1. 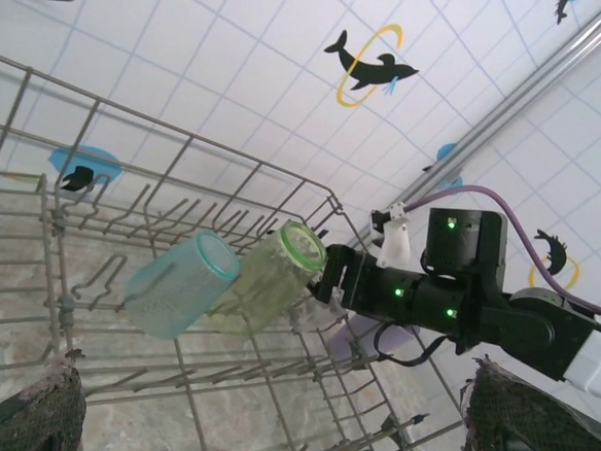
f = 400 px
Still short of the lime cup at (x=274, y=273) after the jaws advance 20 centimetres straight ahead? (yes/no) Yes.
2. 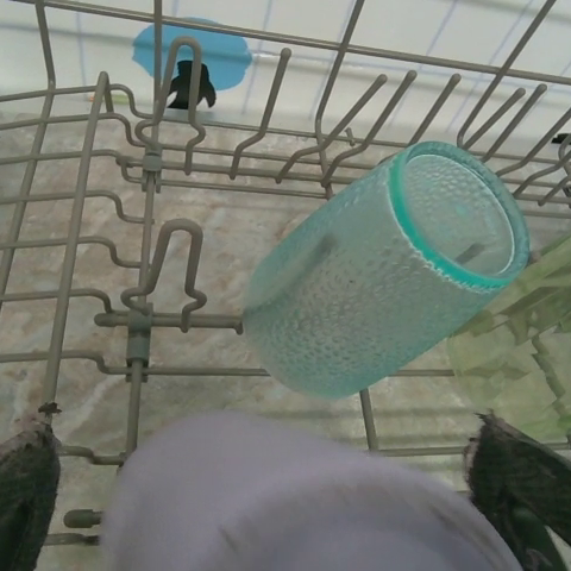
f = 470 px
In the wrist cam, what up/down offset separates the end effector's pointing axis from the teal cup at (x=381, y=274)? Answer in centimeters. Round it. Up 1 centimetre.
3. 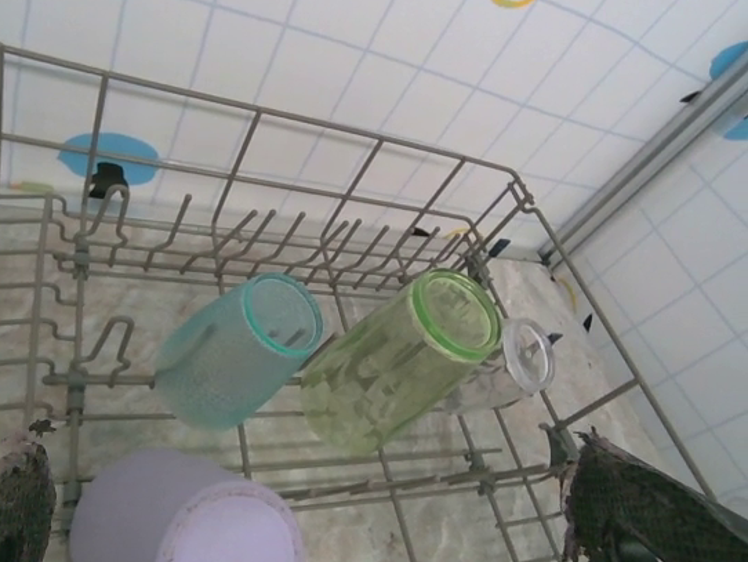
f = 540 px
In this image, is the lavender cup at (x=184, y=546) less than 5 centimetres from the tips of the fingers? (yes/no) No.
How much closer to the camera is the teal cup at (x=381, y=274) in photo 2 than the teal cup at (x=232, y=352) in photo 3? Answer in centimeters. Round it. 16 centimetres.
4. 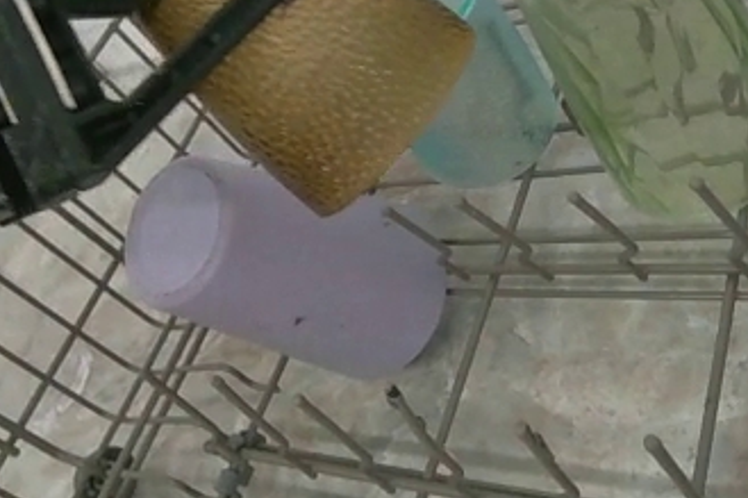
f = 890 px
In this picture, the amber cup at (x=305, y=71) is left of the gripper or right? Left.
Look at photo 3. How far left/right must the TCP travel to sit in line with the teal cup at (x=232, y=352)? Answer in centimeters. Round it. Left 4 centimetres.
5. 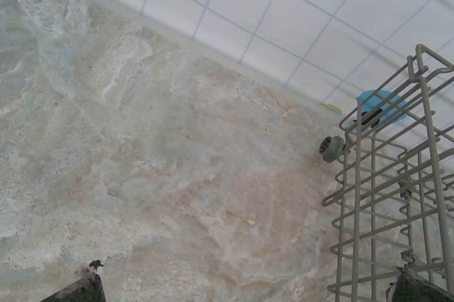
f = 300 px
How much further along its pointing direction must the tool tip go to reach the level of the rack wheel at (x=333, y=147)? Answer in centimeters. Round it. About 29 centimetres.
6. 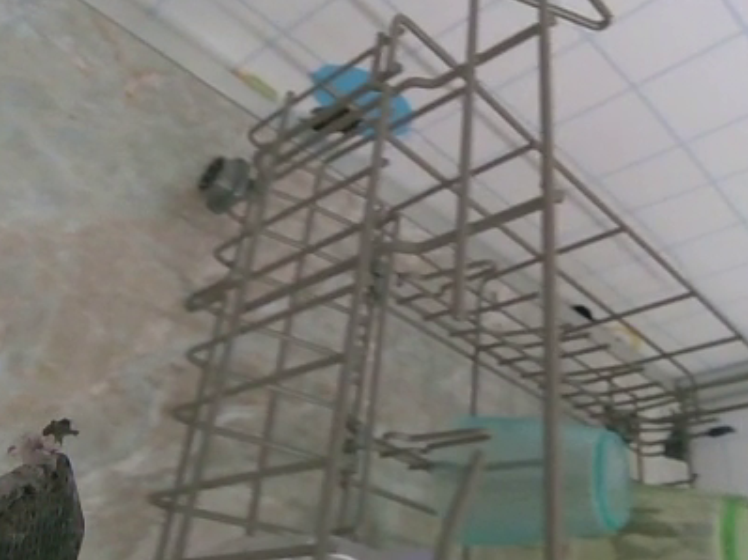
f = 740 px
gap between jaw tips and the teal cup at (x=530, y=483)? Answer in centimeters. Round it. About 33 centimetres.
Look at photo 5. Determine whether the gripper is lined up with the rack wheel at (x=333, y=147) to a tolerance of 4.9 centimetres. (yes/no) No.
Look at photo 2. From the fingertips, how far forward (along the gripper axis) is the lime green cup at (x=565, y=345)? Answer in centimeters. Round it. About 8 centimetres.
